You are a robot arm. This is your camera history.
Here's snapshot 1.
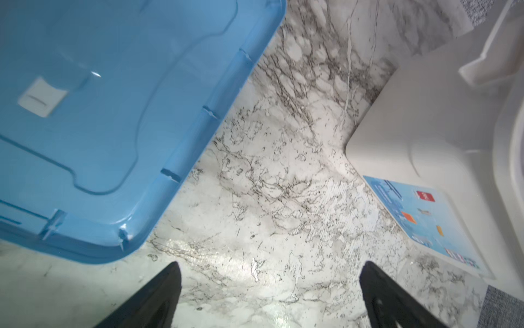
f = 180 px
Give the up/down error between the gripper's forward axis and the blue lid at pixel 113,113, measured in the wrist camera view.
5.4 cm up
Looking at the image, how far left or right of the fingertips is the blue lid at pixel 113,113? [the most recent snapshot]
14.1 cm left
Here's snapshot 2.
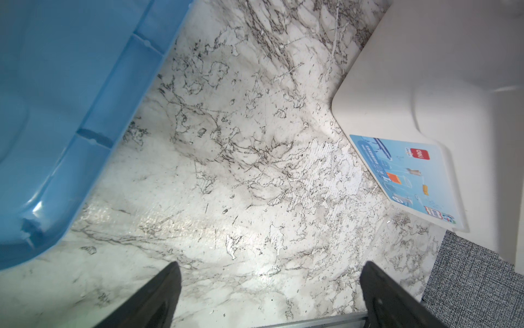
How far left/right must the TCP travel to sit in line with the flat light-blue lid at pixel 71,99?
12.9 cm left
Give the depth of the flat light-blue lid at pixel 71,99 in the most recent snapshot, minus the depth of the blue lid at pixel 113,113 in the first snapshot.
-4.7 cm
